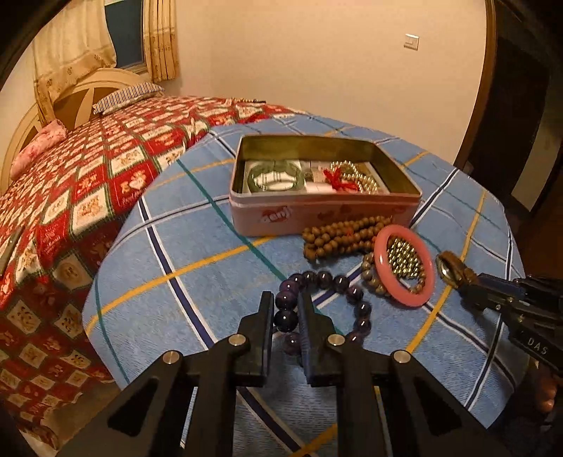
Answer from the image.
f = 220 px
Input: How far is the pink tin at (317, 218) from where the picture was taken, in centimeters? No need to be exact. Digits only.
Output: 20
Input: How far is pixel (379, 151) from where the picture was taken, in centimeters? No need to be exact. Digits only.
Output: 27
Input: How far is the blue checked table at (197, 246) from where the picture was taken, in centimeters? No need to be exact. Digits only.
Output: 18
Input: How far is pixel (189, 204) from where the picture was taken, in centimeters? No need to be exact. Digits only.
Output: 22
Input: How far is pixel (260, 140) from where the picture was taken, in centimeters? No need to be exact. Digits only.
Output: 28
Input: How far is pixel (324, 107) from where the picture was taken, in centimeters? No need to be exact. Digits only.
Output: 129
